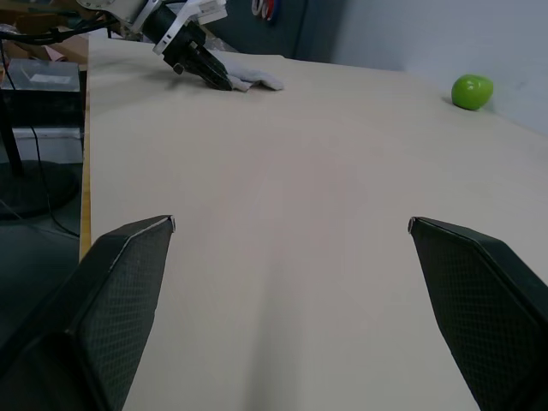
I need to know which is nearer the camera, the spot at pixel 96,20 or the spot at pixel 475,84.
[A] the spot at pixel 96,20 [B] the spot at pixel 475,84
A

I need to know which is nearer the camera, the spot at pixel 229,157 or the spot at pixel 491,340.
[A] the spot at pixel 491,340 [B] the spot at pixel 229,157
A

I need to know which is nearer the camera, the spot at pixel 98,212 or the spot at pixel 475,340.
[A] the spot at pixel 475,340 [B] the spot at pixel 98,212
A

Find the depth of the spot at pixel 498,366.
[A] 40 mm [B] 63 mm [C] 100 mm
B

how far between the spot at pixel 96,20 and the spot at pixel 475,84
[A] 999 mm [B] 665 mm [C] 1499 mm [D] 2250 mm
B

